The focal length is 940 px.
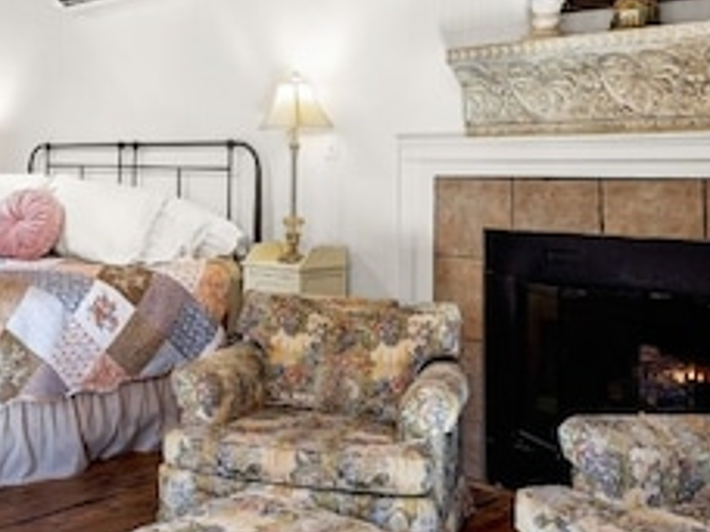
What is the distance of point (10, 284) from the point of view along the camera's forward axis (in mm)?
3293

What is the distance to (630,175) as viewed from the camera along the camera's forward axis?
340 cm

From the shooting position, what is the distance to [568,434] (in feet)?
8.19

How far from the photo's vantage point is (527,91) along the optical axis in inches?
137

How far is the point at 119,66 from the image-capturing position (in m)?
5.02

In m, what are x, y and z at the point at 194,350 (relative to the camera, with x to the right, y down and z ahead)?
(-0.68, 0.35, 3.93)

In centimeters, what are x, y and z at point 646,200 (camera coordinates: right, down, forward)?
(91, -23, 337)

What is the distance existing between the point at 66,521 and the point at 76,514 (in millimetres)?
63

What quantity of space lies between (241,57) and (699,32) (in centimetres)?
209

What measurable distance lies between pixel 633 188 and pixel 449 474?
116cm

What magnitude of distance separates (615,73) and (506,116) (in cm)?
41

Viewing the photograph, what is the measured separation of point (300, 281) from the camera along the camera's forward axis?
386 centimetres

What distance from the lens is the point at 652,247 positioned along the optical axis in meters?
3.41

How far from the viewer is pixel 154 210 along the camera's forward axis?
4.31m

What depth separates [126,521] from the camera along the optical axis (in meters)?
3.12

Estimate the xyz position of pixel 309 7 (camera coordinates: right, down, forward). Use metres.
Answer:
(-0.21, -1.14, 4.14)

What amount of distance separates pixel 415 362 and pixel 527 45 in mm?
1144

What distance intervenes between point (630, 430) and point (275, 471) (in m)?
0.91
